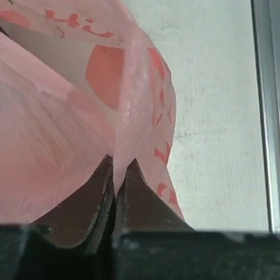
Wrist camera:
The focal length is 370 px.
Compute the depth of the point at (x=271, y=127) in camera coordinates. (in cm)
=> 37.7 cm
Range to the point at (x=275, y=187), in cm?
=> 37.6 cm
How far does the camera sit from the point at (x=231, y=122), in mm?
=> 365 mm
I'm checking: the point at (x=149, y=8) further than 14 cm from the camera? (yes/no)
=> yes
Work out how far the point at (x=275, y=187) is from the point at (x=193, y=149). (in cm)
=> 9.6 cm
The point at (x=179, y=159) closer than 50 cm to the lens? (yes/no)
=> yes
